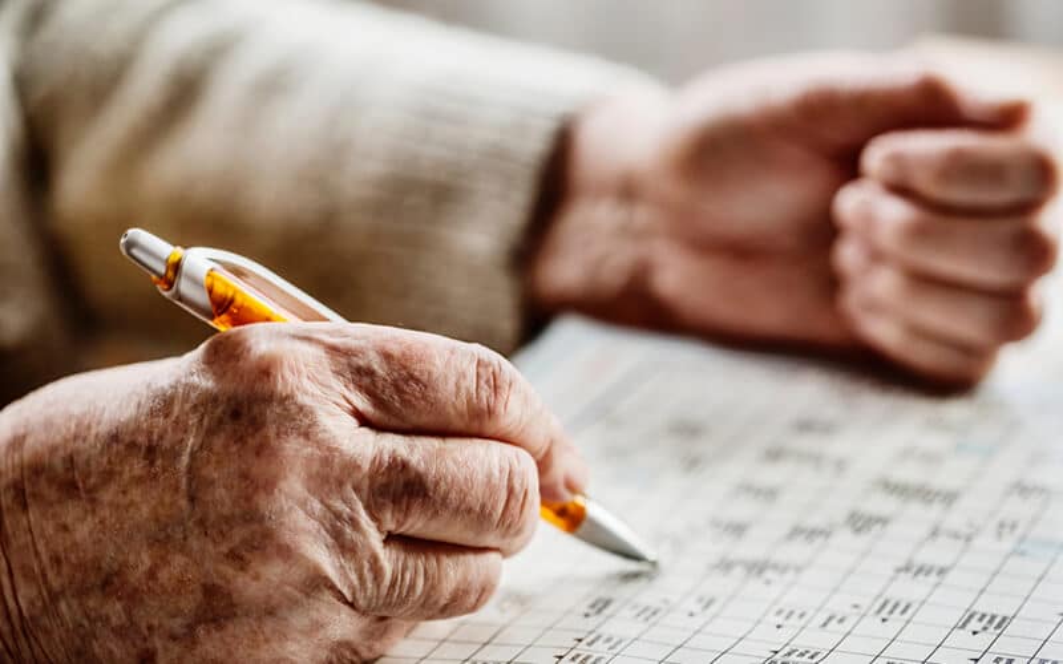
Query: How long do you think the ballpoint pen at (279,300) is, in centimetres? Return JSON.
Result: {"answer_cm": 13.2}
